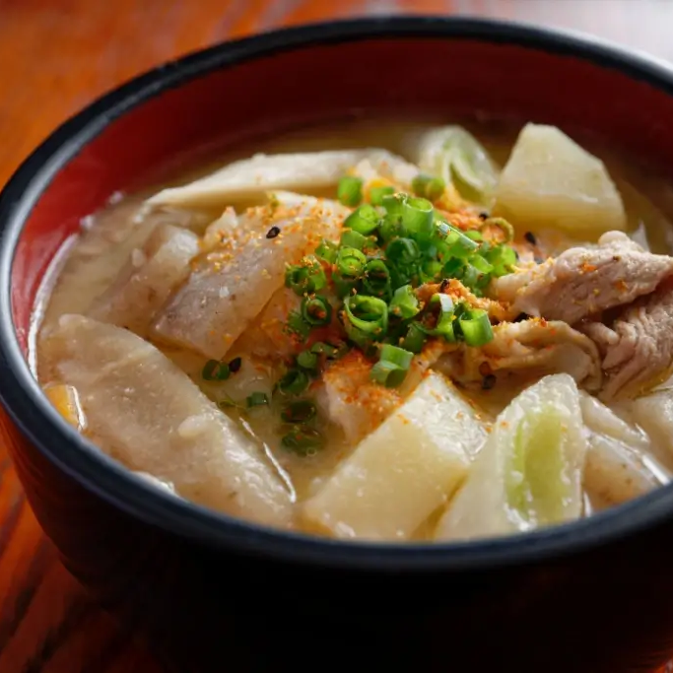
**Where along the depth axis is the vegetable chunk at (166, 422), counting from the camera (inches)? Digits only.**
10.2

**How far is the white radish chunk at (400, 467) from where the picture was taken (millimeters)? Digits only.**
240

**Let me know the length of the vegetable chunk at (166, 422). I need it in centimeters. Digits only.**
4.6

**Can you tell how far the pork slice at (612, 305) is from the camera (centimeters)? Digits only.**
26.3

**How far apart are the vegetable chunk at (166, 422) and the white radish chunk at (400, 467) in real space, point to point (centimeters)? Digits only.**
3.9

